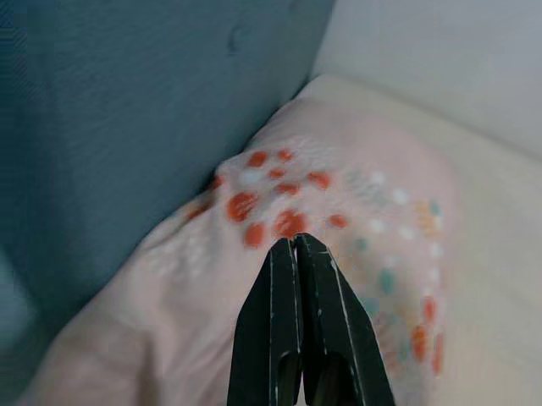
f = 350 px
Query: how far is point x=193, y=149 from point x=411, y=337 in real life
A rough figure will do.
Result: approx. 29 centimeters
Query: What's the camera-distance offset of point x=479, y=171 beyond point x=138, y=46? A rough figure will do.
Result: approx. 68 centimeters
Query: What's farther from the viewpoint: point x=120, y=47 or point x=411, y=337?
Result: point x=411, y=337
